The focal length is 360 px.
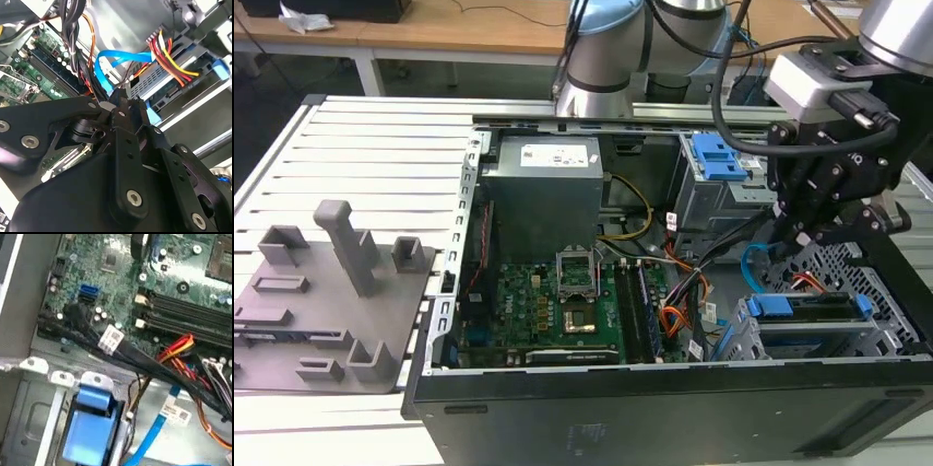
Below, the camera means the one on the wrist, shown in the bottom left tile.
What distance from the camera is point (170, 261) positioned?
333 mm

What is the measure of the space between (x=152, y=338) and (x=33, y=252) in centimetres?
12.7

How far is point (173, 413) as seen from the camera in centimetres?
28.8

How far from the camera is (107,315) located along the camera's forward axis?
0.331 metres

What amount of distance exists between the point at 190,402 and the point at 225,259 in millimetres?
140

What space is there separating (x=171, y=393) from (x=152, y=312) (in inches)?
3.15

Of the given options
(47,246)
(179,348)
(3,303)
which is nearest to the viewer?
(3,303)

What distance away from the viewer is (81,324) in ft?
0.906

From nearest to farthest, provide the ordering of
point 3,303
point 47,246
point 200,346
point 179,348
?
1. point 3,303
2. point 179,348
3. point 47,246
4. point 200,346

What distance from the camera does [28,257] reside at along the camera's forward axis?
260mm

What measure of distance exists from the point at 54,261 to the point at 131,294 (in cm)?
7.5

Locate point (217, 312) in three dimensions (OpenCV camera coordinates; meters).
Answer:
(0.093, -0.035, 0.322)

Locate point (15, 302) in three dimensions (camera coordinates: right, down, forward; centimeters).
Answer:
(-6.9, -3.3, 25.6)

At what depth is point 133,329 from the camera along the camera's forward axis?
13.01 inches

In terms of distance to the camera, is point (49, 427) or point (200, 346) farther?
point (200, 346)

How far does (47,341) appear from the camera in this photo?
0.344 meters

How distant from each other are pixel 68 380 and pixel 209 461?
21.0 cm

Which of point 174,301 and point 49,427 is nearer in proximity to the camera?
point 49,427

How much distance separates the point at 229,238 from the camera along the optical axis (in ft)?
1.084

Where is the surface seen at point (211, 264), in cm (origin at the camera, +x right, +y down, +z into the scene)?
(9.0, -8.0, 33.0)

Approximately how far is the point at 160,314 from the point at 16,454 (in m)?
0.189

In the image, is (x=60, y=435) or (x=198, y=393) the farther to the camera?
(x=198, y=393)

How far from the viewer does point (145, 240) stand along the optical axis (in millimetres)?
268
